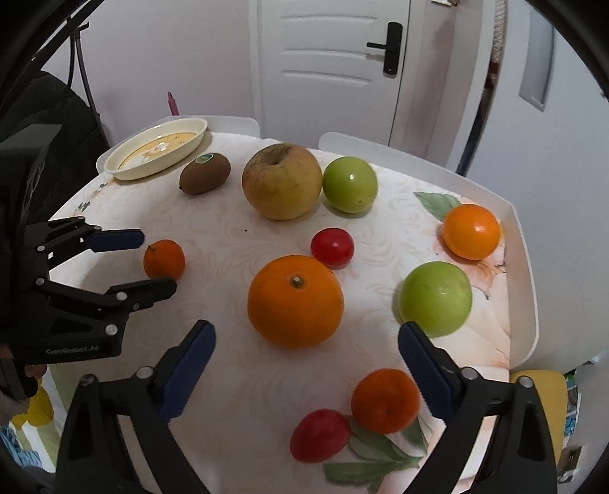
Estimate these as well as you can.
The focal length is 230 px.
<question>Subtracting the camera distance of the green apple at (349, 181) from that of the orange at (295, 297), is the result positive or negative?</question>
<answer>negative</answer>
<question>If the camera's far clipping plane were pulled steadily inward, which of the green apple or the cherry tomato at (324, 431) would get clipped first?</question>
<answer>the green apple</answer>
<question>A scan reads the image's pixels row by row starting from the bottom. Which does it reach first, the orange at (295, 297) or the cherry tomato at (324, 431)?</question>
<answer>the cherry tomato</answer>
